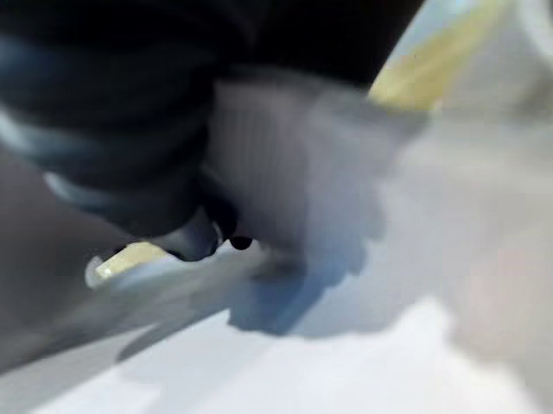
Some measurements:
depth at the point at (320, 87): 7.2 centimeters.
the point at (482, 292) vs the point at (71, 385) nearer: The point at (482, 292).
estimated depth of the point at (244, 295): 10.6 centimeters.
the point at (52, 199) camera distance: 13.2 centimeters.
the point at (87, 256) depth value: 14.5 centimeters.
